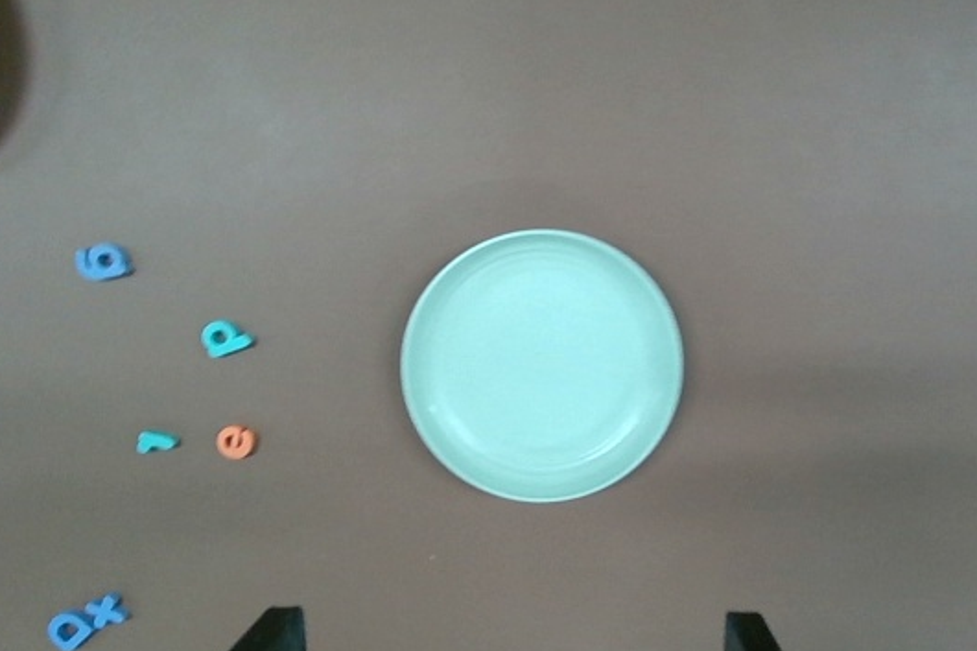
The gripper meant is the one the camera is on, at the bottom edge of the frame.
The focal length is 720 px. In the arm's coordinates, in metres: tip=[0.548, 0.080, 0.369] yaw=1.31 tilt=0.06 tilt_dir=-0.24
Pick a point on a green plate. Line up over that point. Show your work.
Green plate: pixel (542, 366)
Going straight down, the gripper lands at: (548, 359)
Error right in the image ≈ -0.004 m
Error up in the image ≈ -0.005 m
Image right, in the arm's axes = (cos(yaw), sin(yaw)) = (cos(1.31), sin(1.31)) = (0.258, 0.966)
Image up, in the arm's axes = (-sin(yaw), cos(yaw)) = (-0.966, 0.258)
Move = error right × image right + error up × image up = -0.004 × (0.258, 0.966) + (-0.005) × (-0.966, 0.258) = (0.004, -0.005) m
Goal = tip + move = (0.548, 0.080) + (0.004, -0.005) = (0.552, 0.075) m
Length of the move = √(0.004² + (-0.005)²) = 0.006 m
Lined up already (within 0.02 m)? 0.006 < 0.02, so yes
